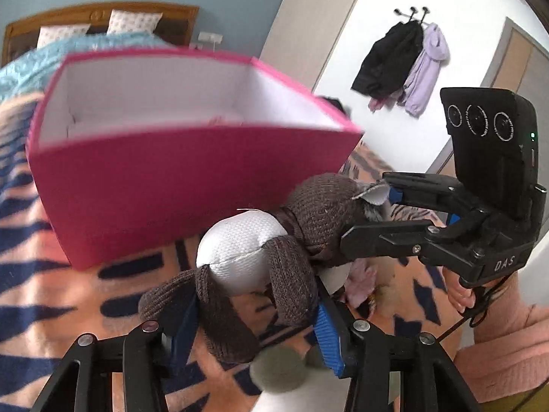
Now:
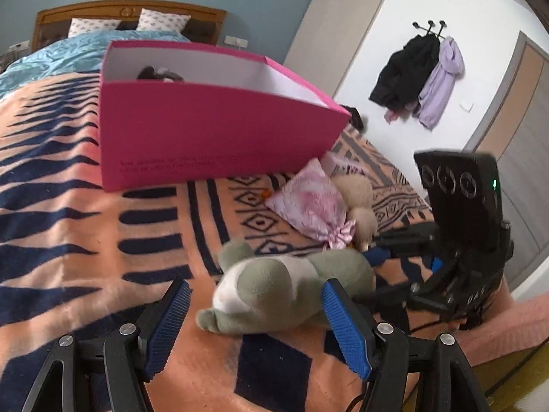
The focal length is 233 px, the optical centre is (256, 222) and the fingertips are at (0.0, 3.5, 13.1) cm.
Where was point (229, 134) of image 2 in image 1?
[221, 183]
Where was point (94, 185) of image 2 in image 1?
[61, 264]
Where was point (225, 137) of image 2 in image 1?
[216, 187]
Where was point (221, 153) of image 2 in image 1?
[212, 204]
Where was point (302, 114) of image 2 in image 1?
[311, 142]
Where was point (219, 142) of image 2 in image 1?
[209, 194]
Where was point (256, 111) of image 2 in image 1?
[255, 150]
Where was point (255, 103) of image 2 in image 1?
[254, 140]
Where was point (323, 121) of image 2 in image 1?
[334, 145]
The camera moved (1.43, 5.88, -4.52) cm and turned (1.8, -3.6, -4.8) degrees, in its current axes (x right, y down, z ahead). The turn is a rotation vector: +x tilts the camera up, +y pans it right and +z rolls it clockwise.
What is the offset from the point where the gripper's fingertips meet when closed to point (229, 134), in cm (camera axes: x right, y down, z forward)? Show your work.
Match in image 1: (221, 183)
Lens distortion: too large to triangulate
Depth ≈ 20.9 cm
Right of the camera ≈ -2.6 cm
Down from the camera ≈ -8.4 cm
From the fingertips = (right, down, depth) − fingertips = (-2.6, -8.4, 20.9) − (0.0, 3.5, 13.1) = (-2.6, -11.9, 7.8) cm
If I closed now, would that point be between the fingertips? no
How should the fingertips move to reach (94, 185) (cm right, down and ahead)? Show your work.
Match in image 1: (61, 264)
Lens distortion: too large to triangulate
Depth ≈ 18.0 cm
Right of the camera ≈ -15.5 cm
Down from the camera ≈ -3.5 cm
From the fingertips = (right, down, depth) − fingertips = (-15.5, -3.5, 18.0) − (0.0, 3.5, 13.1) = (-15.5, -7.0, 4.9) cm
If I closed now, would that point be between the fingertips? no
